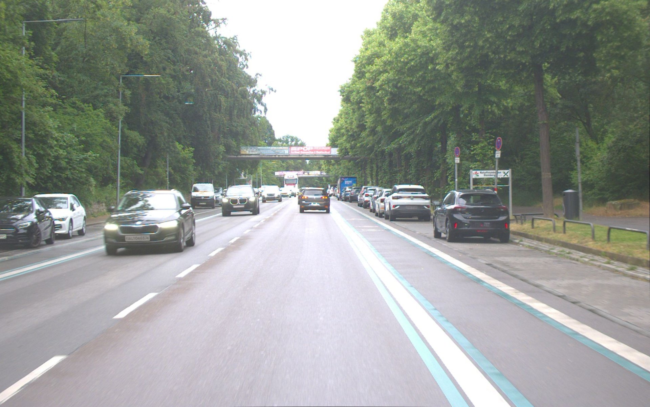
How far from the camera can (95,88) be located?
6323cm

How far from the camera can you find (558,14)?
109ft

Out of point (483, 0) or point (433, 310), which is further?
point (483, 0)

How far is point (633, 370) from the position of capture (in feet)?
32.0

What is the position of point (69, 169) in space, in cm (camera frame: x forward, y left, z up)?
(5288, 1153, 134)

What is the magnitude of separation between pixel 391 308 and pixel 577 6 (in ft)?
67.1

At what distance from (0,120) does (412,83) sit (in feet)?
58.0

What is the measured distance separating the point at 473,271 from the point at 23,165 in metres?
27.7

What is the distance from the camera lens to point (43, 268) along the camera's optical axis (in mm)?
22871

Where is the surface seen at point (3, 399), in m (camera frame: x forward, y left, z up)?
(8.26, 2.27, -1.42)

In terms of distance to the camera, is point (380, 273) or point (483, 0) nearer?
point (380, 273)

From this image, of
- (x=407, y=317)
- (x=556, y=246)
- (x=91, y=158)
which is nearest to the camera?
(x=407, y=317)

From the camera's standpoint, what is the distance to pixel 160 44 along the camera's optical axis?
67095 millimetres

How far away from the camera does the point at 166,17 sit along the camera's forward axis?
7988cm

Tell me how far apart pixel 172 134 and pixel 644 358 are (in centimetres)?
6806

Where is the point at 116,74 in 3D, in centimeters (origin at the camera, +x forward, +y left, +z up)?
(6826, 1216, 732)

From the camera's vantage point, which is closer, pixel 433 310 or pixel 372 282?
pixel 433 310

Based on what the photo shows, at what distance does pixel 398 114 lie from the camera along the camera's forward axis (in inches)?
2663

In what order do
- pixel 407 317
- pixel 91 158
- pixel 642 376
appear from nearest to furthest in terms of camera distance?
pixel 642 376
pixel 407 317
pixel 91 158

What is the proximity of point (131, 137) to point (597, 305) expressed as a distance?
181 ft

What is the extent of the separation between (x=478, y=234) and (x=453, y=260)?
7155 millimetres

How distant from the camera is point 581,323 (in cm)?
1323

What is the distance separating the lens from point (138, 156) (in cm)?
7926
